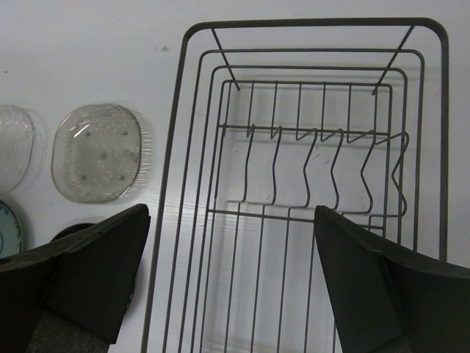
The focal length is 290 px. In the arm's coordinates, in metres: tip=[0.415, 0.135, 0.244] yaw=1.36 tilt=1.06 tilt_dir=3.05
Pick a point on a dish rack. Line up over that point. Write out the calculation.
Dish rack: pixel (299, 114)
Spot straight below the gripper: (273, 219)
Offset right in the image ≈ 0.036 m
Offset up in the image ≈ 0.136 m
Image right, in the arm's axes = (cos(yaw), sin(yaw)) = (cos(1.36), sin(1.36)) = (0.209, 0.978)
Image up, in the arm's axes = (-sin(yaw), cos(yaw)) = (-0.978, 0.209)
Move = offset right × image right + offset up × image up = 0.036 × (0.209, 0.978) + 0.136 × (-0.978, 0.209) = (-0.125, 0.064) m
Goal = tip + move = (0.415, 0.135) + (-0.125, 0.064) = (0.290, 0.199) m
Distance to move = √((-0.125)² + 0.064²) = 0.140 m
Lined up before the move (within 0.02 m)? 0.140 ≥ 0.02, so no
